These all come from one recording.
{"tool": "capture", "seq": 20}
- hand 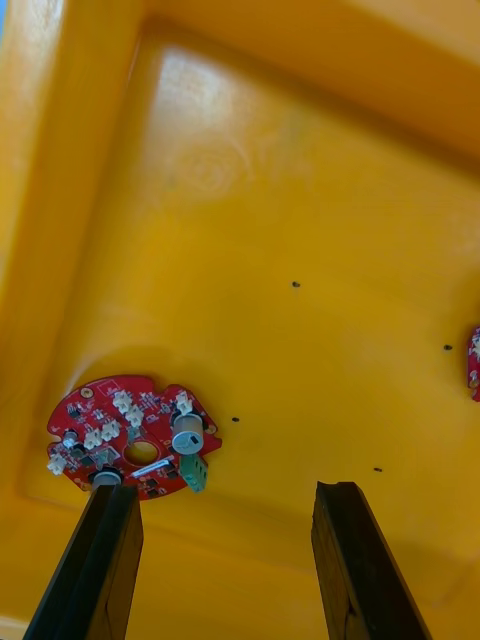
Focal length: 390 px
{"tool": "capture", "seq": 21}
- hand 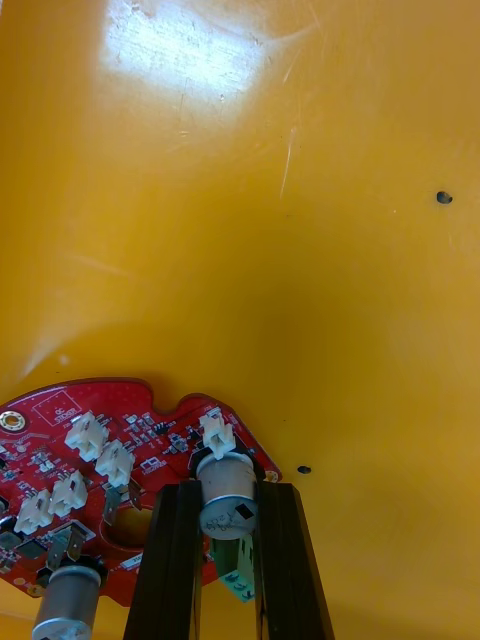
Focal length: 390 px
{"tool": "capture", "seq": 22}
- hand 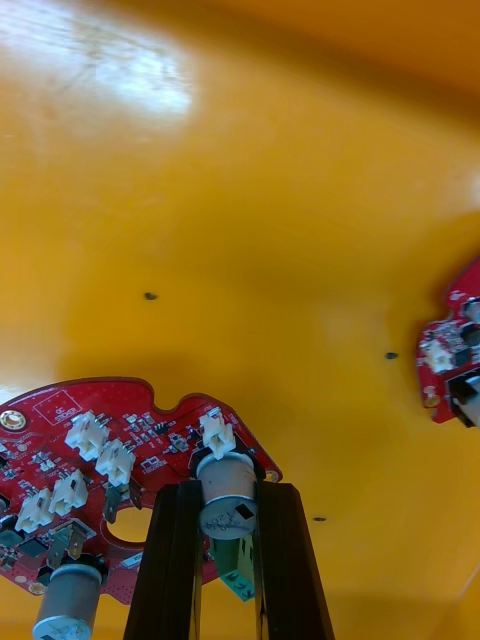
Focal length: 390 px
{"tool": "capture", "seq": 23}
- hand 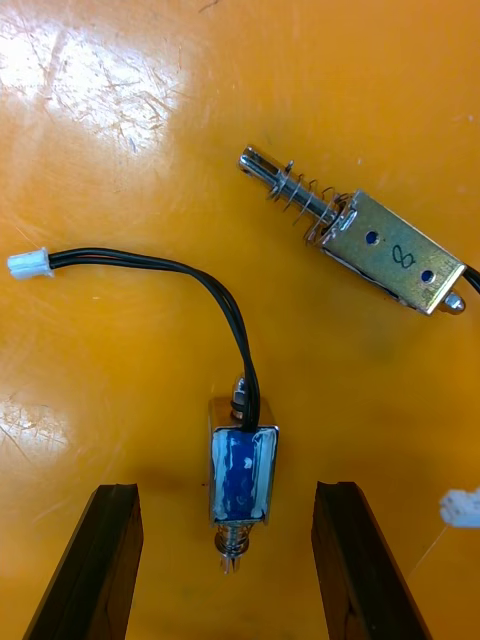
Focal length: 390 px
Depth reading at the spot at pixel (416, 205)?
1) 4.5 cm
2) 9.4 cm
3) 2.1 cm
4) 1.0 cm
2)
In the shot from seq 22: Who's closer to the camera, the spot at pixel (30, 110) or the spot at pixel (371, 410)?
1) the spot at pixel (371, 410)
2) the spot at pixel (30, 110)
2)
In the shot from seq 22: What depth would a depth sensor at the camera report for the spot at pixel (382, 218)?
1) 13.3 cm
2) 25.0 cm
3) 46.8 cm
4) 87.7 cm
1)
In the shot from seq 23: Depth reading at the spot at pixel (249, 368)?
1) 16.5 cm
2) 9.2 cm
2)
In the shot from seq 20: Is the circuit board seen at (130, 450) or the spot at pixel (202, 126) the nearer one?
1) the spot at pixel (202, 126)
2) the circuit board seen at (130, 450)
1)
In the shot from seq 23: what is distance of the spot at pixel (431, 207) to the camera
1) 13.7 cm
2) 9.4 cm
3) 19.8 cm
2)
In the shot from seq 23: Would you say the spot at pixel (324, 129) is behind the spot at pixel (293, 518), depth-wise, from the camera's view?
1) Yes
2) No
2)
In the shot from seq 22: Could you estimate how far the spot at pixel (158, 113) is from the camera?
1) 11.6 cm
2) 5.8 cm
1)
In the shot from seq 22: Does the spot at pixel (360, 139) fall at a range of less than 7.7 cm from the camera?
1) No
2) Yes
1)
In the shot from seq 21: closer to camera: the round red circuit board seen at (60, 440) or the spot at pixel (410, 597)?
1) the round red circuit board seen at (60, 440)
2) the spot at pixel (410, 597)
1)
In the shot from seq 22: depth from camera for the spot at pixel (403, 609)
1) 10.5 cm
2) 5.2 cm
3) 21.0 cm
3)
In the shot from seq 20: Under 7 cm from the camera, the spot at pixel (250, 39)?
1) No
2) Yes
1)
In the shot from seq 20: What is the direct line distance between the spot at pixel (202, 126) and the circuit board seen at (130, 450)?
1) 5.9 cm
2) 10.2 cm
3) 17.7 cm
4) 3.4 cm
3)
